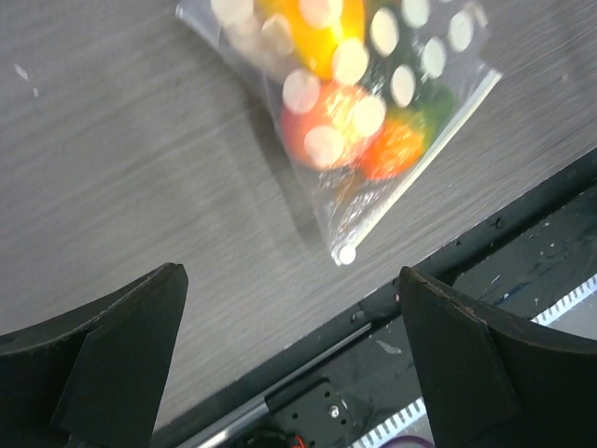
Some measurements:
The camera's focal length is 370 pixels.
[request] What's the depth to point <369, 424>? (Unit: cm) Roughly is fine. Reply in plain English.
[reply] The distance from the camera to point <369, 424> is 41 cm.
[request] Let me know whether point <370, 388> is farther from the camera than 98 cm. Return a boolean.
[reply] False
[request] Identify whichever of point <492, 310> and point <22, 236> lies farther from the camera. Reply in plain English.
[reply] Between point <492, 310> and point <22, 236>, the object deeper in the scene is point <22, 236>.
